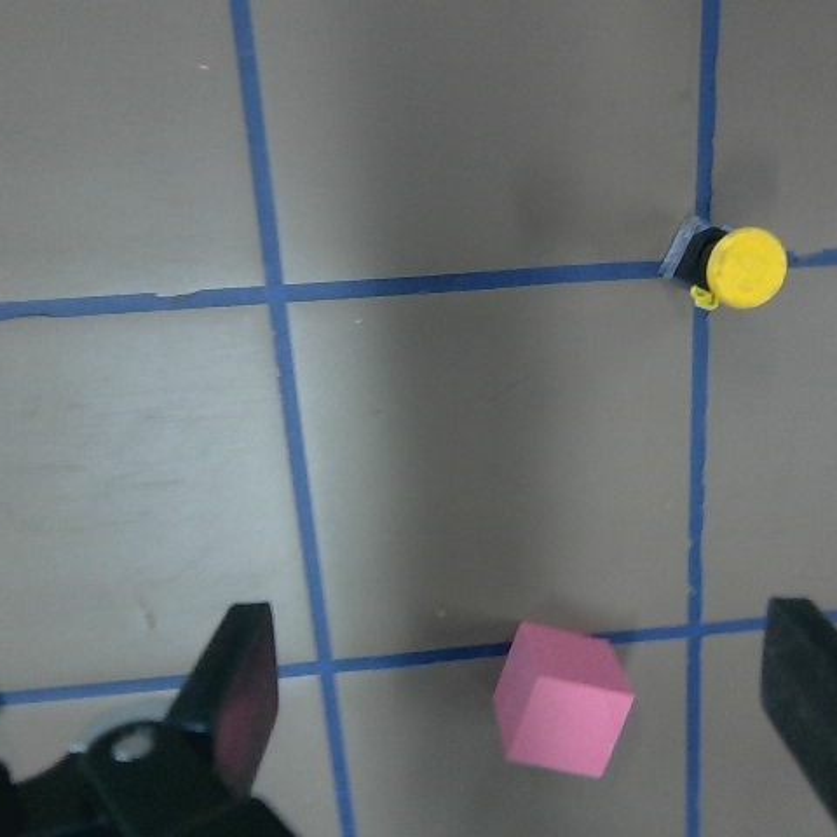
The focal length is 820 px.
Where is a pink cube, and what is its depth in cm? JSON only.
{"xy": [564, 698], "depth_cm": 46.3}
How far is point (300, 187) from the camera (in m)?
0.428
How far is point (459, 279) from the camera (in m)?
0.449
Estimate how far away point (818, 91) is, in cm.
43.7
